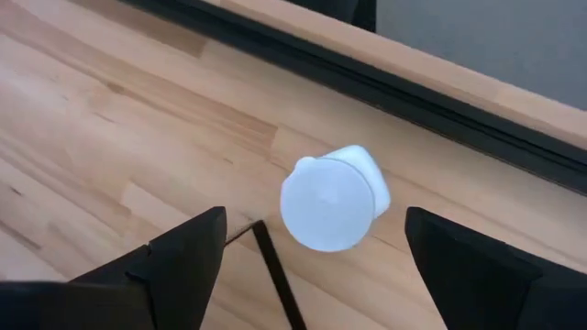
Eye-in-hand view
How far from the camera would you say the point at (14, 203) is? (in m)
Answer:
0.288 metres or so.
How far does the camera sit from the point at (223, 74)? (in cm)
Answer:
The point at (223, 74) sits about 21.8 centimetres away.
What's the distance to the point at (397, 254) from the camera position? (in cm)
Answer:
19.6 centimetres from the camera.
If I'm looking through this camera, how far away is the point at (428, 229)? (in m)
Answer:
It's roughly 0.091 metres from the lens.
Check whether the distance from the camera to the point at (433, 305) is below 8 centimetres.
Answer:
no
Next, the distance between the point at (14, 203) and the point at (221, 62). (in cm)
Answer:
Just about 25.7 centimetres.
